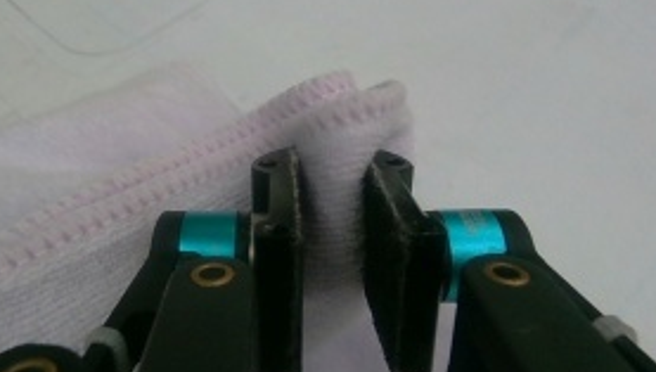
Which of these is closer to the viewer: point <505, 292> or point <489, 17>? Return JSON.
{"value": "point <505, 292>"}

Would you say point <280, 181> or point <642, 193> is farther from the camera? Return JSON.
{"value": "point <642, 193>"}

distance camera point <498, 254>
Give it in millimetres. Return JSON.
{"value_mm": 77}

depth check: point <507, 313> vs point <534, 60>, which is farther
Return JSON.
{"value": "point <534, 60>"}

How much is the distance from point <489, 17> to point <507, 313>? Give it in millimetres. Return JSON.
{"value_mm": 197}

